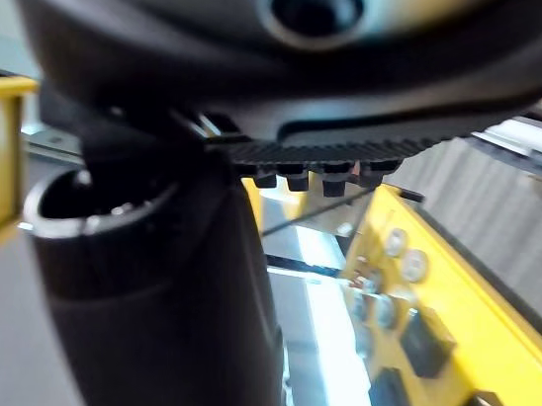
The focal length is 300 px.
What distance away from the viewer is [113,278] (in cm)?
5.0

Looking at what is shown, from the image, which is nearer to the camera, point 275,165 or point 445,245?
point 275,165

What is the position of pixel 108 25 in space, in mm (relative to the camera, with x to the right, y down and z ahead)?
(-26, -28, 49)

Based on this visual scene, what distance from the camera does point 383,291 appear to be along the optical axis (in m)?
0.857

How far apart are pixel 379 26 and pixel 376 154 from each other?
1.27 inches

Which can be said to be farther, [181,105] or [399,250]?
[399,250]

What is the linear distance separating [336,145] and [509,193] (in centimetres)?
98.0

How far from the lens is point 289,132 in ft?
0.202

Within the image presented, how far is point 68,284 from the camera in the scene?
1.99 inches

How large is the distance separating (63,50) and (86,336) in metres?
0.047

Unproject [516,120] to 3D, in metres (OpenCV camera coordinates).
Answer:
(0.198, -0.067, 0.229)

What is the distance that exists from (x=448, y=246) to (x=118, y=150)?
0.805m

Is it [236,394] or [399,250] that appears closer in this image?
[236,394]

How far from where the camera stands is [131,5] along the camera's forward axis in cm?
4.7

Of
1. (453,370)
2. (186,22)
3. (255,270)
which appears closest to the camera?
(186,22)

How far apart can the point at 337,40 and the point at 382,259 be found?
0.921m

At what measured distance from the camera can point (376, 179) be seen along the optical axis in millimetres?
121

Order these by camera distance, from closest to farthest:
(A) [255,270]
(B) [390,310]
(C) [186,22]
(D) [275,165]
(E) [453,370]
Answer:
(C) [186,22] < (A) [255,270] < (D) [275,165] < (E) [453,370] < (B) [390,310]

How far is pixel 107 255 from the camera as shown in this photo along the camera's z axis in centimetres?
4.9

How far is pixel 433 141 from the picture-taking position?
6.3cm

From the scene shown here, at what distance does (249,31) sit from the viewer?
0.156 ft

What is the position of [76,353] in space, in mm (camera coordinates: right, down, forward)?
(-33, 26, 52)

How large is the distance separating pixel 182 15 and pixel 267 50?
0.044 ft
